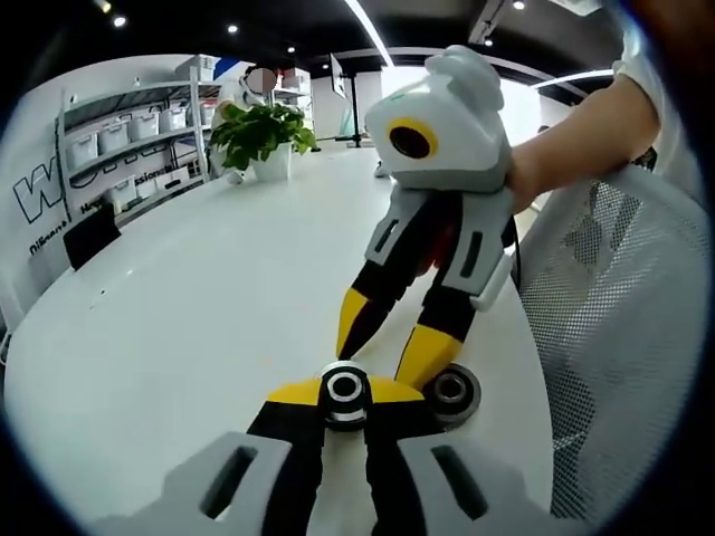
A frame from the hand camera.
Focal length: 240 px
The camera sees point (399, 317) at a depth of 19.2 cm.
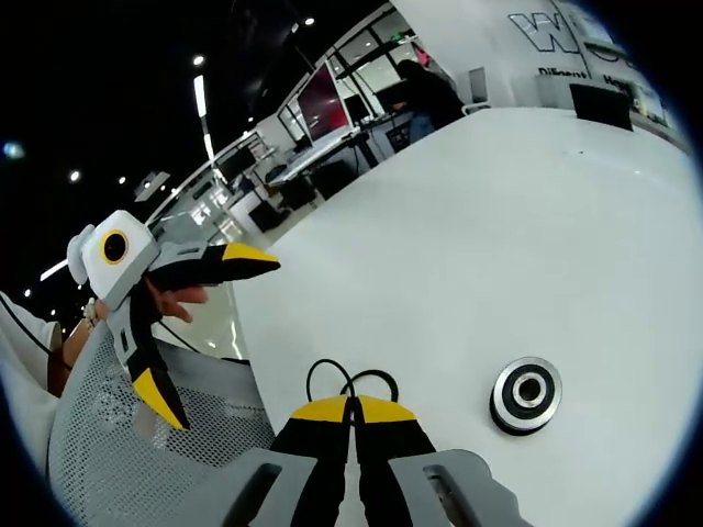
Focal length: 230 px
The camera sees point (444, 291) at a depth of 18.5 cm.
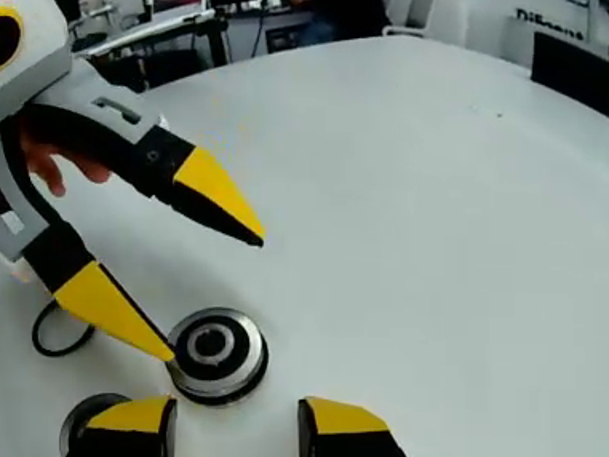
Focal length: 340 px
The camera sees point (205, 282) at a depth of 17.8 cm.
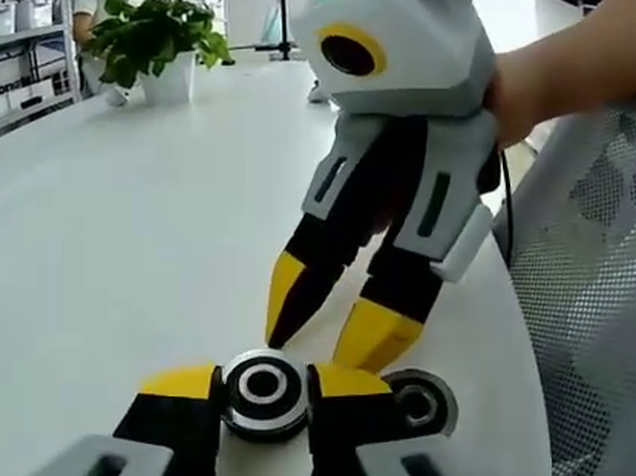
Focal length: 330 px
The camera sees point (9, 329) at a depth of 13.4 cm.
